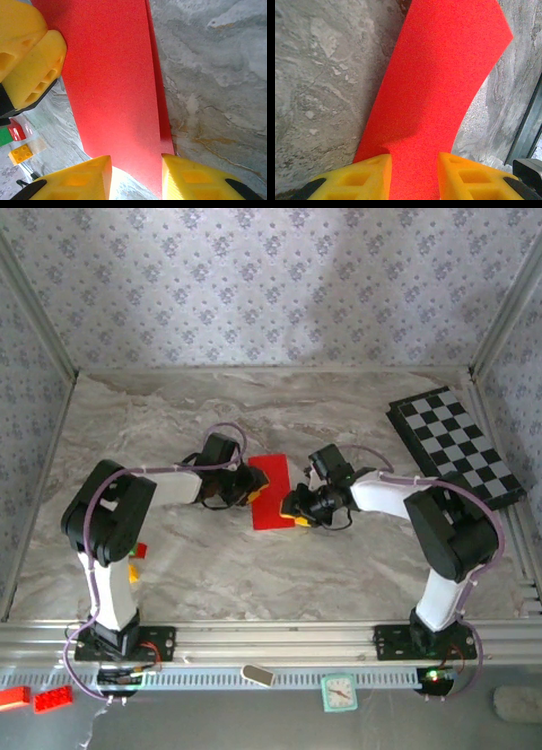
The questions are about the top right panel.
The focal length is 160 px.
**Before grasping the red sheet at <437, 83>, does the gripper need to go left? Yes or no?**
No.

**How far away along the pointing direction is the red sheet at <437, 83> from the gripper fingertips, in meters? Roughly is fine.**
0.02

